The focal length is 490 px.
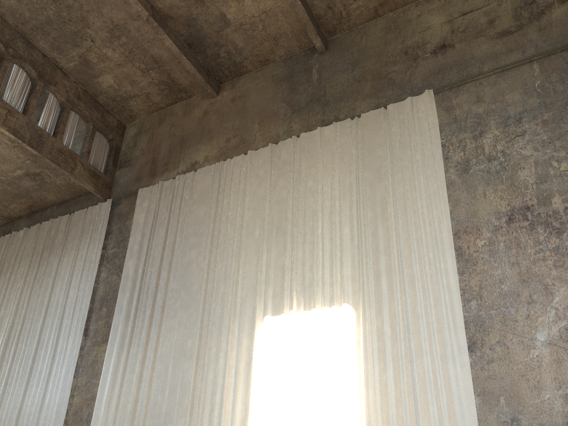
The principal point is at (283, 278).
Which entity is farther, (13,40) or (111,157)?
(111,157)

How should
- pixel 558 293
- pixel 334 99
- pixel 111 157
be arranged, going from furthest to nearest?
pixel 111 157 > pixel 334 99 > pixel 558 293

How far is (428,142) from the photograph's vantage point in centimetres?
908

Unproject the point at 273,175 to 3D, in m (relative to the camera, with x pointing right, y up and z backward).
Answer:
(-0.24, 2.27, -10.69)

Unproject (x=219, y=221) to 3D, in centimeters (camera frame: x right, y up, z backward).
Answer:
(-145, 130, -1091)

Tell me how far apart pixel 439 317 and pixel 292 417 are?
2909mm

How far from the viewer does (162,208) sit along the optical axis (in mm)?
12129

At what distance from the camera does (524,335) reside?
23.4 ft

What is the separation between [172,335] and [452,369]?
5719 mm

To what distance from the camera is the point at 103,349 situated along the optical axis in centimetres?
1135

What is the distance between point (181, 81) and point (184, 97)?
57 centimetres

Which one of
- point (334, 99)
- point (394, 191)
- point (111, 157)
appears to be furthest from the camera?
point (111, 157)

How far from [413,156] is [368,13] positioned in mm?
4382

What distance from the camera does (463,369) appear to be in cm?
720

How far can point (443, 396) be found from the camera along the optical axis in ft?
23.5

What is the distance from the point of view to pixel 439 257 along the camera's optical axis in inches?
318

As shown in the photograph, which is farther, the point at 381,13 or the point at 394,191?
the point at 381,13

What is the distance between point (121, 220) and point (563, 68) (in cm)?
1048

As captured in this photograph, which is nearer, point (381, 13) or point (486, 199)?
point (486, 199)

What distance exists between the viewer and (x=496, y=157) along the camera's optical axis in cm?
848

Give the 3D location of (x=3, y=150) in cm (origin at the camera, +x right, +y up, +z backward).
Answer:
(-732, 336, -1270)

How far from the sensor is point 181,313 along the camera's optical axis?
10.3 metres

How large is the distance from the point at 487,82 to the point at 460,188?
91.3 inches
